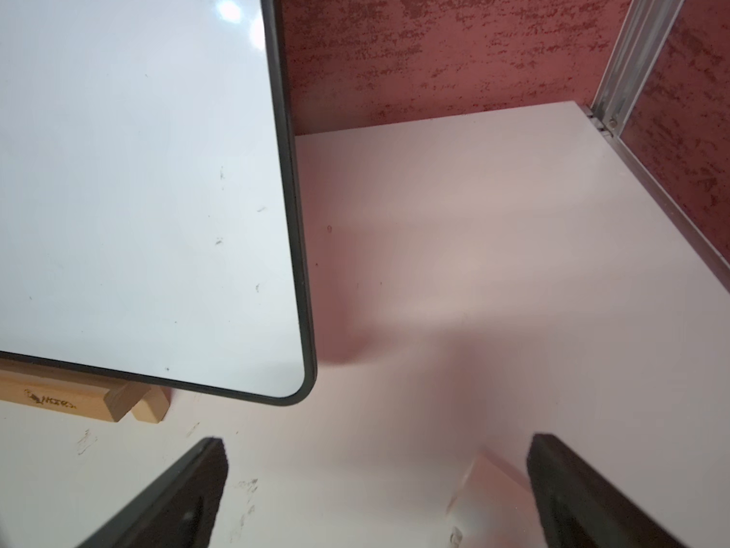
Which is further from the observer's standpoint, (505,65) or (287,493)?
(505,65)

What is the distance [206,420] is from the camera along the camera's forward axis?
0.234 metres

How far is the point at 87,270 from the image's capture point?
0.568ft

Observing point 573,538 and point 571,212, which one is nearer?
point 573,538

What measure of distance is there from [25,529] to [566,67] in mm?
628

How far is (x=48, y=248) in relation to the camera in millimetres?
173

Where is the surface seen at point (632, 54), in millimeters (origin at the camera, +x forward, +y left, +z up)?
(366, -311, 237)

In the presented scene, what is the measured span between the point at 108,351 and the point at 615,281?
35.6 cm

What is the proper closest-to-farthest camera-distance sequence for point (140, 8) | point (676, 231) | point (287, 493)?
point (140, 8) < point (287, 493) < point (676, 231)

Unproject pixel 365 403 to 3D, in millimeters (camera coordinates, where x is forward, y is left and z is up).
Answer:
(225, -1, -83)

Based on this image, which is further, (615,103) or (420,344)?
(615,103)

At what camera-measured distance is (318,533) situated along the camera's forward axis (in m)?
0.187

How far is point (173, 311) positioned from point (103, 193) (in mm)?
59

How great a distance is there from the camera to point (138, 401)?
20.9 centimetres

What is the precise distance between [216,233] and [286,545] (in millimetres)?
166

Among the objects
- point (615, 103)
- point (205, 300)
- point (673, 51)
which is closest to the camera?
point (205, 300)

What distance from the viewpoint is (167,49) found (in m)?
0.119

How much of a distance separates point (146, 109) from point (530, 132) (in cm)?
38.5

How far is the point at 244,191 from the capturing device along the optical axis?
135mm

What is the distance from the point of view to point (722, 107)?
0.955ft

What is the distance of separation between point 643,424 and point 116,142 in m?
0.312

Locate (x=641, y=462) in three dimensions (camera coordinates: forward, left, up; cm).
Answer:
(18.4, -16.0, -10.1)

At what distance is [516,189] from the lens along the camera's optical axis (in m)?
0.324
